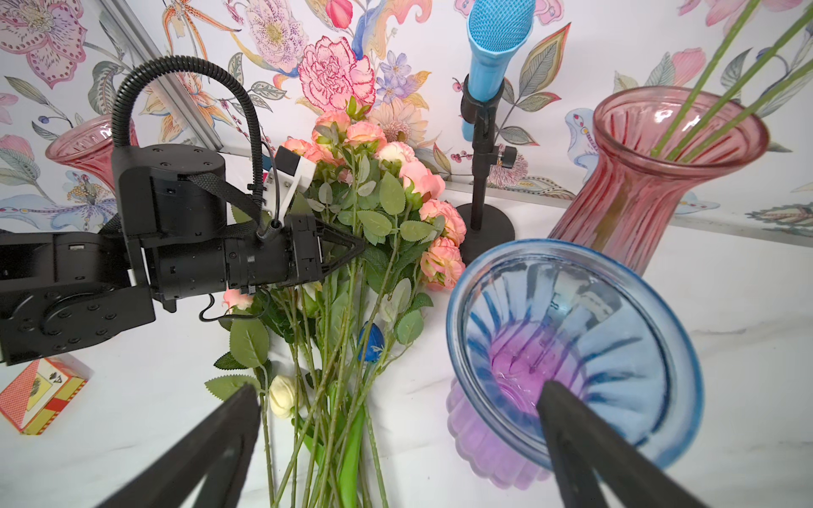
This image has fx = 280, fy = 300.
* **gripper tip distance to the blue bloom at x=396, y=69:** 18 in.
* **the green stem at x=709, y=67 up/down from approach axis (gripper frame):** Up 4 in.
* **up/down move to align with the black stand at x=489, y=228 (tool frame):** Down 3 in.
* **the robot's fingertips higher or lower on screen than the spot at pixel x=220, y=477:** Higher.
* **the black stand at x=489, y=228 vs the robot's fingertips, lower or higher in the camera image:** Higher.
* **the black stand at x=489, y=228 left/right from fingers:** Right 5 in.
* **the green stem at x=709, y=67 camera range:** 8 in.
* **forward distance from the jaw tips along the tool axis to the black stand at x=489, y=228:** 13 in.
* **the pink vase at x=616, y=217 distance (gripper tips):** 10 in.
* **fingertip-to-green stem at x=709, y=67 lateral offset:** Right 9 in.
